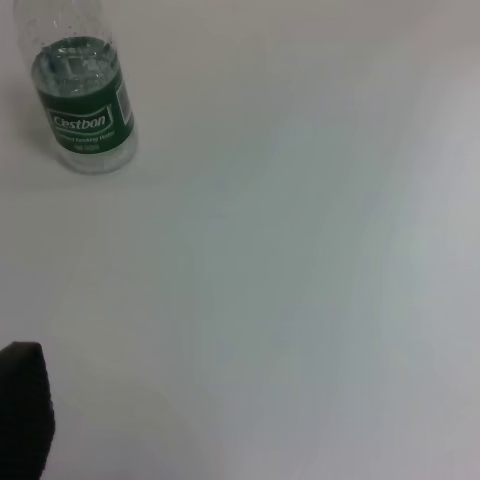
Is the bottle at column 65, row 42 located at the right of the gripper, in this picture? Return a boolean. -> False
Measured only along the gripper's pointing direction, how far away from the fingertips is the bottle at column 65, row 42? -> 28.2 centimetres
